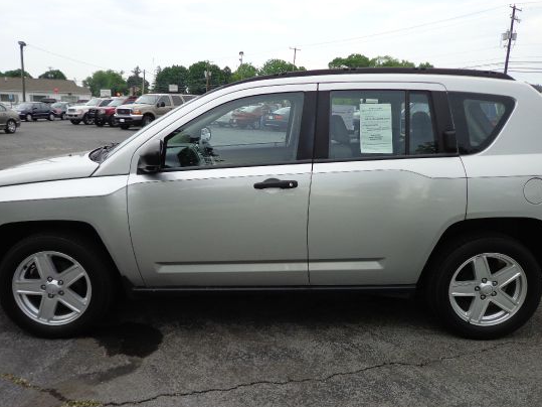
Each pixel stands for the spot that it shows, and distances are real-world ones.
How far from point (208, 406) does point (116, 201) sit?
1447 millimetres

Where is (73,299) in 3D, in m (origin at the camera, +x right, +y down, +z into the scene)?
(-1.39, 0.68, 3.39)

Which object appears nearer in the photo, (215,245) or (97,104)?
(215,245)

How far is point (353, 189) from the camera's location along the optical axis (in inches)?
125

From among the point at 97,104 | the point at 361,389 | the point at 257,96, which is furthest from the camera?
the point at 97,104

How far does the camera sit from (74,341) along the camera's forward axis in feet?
11.2

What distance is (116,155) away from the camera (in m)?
3.32

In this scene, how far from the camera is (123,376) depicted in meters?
2.94

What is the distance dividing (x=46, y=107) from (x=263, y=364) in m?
39.2

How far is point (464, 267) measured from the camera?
337 cm

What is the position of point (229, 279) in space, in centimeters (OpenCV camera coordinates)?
(-29, 53, 335)

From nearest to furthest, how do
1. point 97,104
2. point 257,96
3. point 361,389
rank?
point 361,389
point 257,96
point 97,104

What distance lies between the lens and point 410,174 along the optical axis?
10.5ft

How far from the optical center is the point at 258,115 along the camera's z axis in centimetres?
343

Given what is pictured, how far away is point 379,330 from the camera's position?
11.7ft

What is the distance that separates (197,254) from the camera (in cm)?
330

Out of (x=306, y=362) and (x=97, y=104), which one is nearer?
(x=306, y=362)

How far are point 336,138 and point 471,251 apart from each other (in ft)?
3.94

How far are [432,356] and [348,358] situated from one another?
573mm

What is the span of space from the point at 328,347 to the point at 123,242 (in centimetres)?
158

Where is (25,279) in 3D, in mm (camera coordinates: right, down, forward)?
(-1731, 536, 3381)

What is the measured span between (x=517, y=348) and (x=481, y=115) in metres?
1.64

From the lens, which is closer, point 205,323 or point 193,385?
point 193,385
